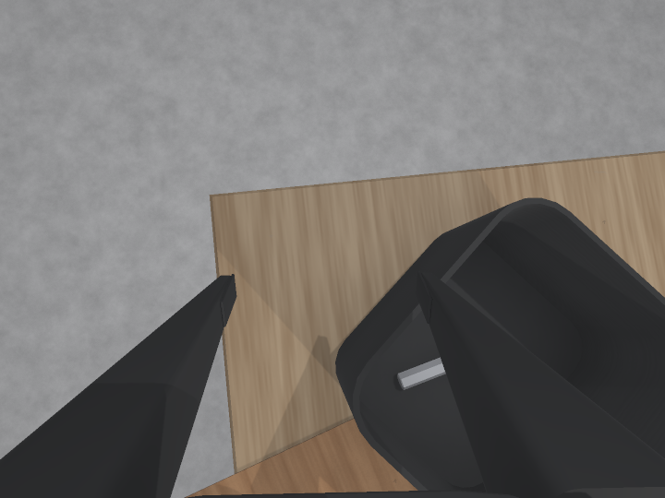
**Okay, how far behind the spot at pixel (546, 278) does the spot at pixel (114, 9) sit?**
Something like 1.01 m.

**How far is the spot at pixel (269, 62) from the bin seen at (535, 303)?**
roughly 1.20 m

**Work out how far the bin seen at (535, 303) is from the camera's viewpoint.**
It's 0.25 m away.

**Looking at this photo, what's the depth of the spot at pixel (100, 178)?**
That's 1.18 m.

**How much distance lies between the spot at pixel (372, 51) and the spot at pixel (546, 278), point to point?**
Roughly 1.22 m in a straight line.

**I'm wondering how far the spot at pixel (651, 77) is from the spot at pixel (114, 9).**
Close to 1.67 m.

